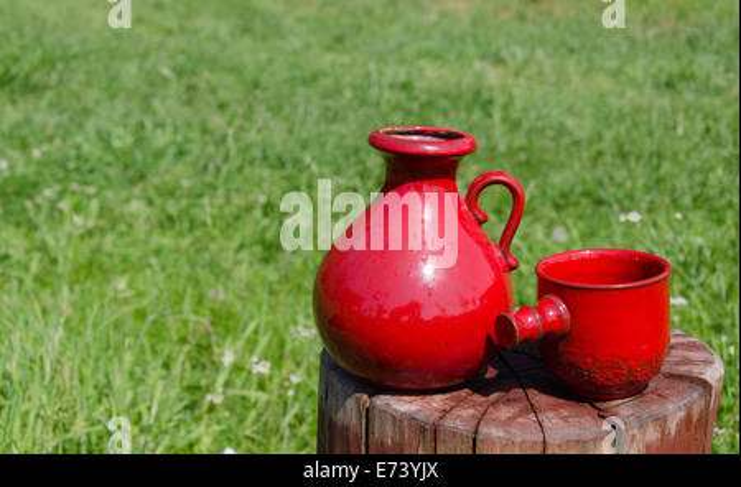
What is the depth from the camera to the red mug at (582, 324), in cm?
149.6
